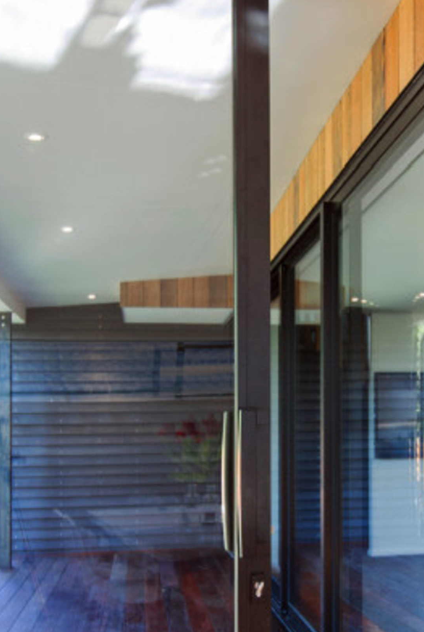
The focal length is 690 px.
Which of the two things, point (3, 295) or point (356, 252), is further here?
point (356, 252)

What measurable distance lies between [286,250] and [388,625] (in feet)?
7.30

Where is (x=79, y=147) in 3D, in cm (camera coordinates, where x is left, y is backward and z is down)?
(30, -171, -38)

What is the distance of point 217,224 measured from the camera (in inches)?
68.2

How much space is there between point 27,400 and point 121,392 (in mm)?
209

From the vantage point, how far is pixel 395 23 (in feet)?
7.88

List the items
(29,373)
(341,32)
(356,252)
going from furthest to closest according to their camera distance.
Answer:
(356,252) → (341,32) → (29,373)

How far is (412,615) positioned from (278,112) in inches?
79.8

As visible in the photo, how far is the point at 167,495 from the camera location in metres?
1.60

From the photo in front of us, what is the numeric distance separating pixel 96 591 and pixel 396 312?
5.33 ft

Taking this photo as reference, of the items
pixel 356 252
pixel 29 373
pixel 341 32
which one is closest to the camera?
pixel 29 373

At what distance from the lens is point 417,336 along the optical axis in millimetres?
2443

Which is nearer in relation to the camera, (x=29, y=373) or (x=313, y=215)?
(x=29, y=373)

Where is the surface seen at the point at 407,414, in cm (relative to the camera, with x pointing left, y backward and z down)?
(-75, -257, 38)

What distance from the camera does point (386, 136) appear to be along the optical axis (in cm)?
260

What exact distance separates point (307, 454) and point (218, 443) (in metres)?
2.07

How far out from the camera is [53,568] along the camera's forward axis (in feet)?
4.83

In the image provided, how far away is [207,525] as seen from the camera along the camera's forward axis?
1600 mm

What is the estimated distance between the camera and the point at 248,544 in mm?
1561

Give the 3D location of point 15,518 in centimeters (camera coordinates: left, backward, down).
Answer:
(42, -146, 44)

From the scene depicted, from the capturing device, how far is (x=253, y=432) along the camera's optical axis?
160 centimetres

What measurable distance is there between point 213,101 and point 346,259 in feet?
5.23

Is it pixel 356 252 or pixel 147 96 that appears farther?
pixel 356 252
